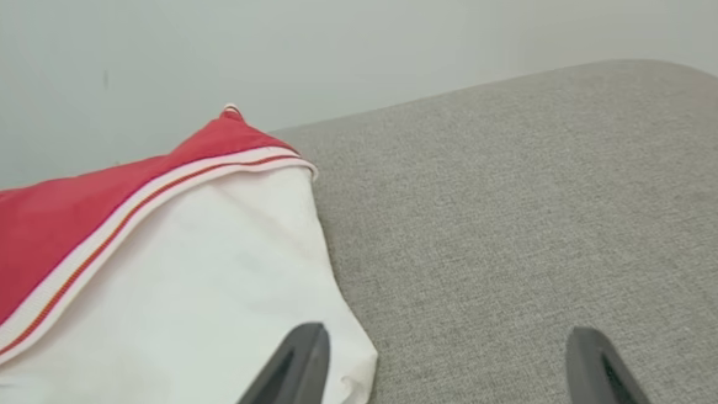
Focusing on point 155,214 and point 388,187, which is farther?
point 388,187

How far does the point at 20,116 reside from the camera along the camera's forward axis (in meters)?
0.65

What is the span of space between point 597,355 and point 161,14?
0.61 metres

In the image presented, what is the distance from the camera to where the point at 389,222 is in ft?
0.92

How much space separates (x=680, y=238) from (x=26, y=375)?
0.25m

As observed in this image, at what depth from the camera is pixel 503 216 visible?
0.27 metres

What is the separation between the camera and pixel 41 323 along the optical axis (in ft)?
0.71

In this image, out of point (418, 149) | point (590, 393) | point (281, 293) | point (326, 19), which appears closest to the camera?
point (590, 393)

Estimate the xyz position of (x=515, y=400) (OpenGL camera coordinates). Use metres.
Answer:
(0.050, -0.064, -0.186)

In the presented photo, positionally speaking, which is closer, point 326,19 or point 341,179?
point 341,179

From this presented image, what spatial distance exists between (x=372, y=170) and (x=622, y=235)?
0.457ft

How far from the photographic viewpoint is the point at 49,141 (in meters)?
0.67

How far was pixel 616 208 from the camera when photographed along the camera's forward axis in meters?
0.26

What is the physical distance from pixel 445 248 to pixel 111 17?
1.600ft

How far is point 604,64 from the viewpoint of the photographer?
17.96 inches

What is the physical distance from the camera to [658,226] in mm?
248

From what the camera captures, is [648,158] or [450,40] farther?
[450,40]

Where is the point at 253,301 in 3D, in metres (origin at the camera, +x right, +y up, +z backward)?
(-0.037, -0.035, -0.218)

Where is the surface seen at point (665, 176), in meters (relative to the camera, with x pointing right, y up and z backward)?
(0.150, 0.013, -0.281)

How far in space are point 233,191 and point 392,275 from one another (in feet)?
0.23

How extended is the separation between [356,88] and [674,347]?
53.5 centimetres

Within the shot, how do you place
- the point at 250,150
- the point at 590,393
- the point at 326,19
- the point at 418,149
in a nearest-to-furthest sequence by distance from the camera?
the point at 590,393
the point at 250,150
the point at 418,149
the point at 326,19

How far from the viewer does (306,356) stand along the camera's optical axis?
3.87 inches
